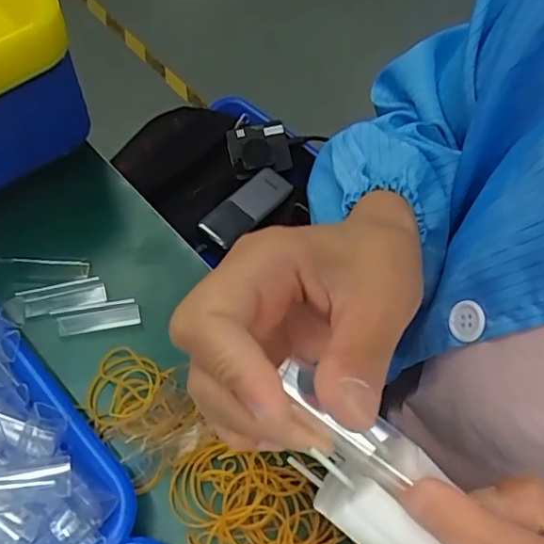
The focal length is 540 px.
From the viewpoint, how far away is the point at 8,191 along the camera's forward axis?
37.7 centimetres

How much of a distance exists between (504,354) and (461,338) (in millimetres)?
22

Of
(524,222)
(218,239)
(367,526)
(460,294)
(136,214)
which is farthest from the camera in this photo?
(218,239)

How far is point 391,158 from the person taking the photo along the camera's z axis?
29.6 centimetres

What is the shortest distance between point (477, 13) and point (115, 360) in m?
0.28

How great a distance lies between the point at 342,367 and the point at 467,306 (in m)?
0.13

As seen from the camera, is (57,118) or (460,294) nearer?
(460,294)

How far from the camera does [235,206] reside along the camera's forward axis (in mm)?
670

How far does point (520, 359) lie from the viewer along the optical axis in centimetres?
24.3

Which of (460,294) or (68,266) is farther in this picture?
(68,266)

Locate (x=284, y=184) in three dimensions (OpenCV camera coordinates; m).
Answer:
(0.015, -0.107, 0.693)

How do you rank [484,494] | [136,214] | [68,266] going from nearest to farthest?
[484,494] < [68,266] < [136,214]

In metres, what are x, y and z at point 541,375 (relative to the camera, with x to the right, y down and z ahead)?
(0.120, 0.047, 0.237)

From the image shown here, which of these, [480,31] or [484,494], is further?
[480,31]

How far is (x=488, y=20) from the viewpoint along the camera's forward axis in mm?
299

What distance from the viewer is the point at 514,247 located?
0.780 ft

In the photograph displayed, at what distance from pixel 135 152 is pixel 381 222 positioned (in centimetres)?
52.4

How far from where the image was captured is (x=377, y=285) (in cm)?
18.9

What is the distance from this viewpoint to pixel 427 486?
0.529ft

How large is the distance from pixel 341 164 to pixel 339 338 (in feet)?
0.50

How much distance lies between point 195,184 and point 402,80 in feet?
1.28

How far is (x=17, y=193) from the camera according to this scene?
1.244 feet

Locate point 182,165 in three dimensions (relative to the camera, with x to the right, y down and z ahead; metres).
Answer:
(-0.117, -0.135, 0.713)
